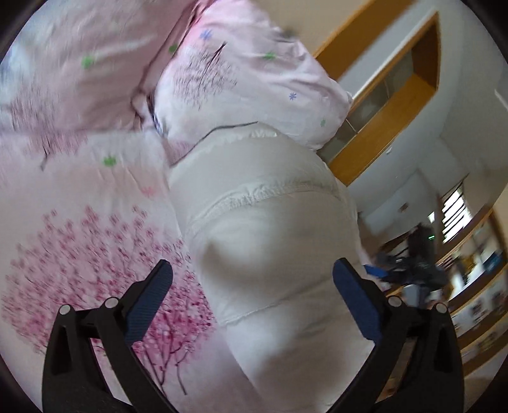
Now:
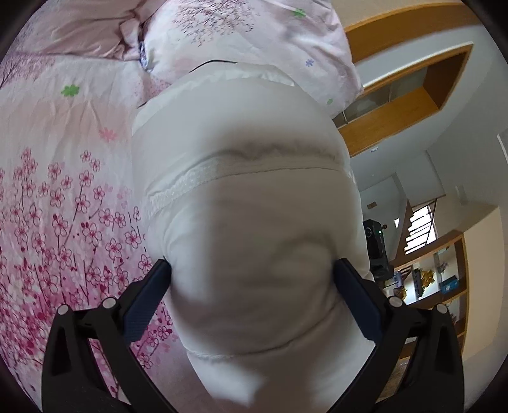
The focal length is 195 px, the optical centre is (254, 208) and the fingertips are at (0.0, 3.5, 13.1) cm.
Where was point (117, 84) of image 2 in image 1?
[144, 152]
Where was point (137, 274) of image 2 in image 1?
[183, 284]
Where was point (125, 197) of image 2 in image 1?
[169, 233]
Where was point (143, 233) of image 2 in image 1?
[185, 256]
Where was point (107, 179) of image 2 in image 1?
[154, 222]
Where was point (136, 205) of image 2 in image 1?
[177, 238]
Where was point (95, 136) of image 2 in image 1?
[138, 194]
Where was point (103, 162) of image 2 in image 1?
[149, 211]
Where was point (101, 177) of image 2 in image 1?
[149, 222]
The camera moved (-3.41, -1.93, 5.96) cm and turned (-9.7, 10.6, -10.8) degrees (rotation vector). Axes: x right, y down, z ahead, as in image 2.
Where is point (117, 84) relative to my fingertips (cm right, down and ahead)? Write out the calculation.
Match in image 1: (144, 152)
Lens distortion: too large to triangulate
Estimated depth ≈ 16.3 cm
Right of the camera ≈ -17.3 cm
Down from the camera ≈ -15.6 cm
Offset = (right, down, depth) − fingertips = (-17.3, -15.6, 16.3) − (0.0, 3.5, 13.1) = (-17.3, -19.1, 3.2) cm
Would closing now pinch that exact spot? no
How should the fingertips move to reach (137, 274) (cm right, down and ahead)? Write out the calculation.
Match in image 1: (183, 284)
Lens distortion: too large to triangulate
Estimated depth ≈ 12.6 cm
Right of the camera ≈ -9.1 cm
Down from the camera ≈ 5.2 cm
Offset = (right, down, depth) − fingertips = (-9.1, 5.2, 12.6) − (0.0, 3.5, 13.1) = (-9.1, 1.7, -0.5) cm
Would closing now pinch that exact spot? no
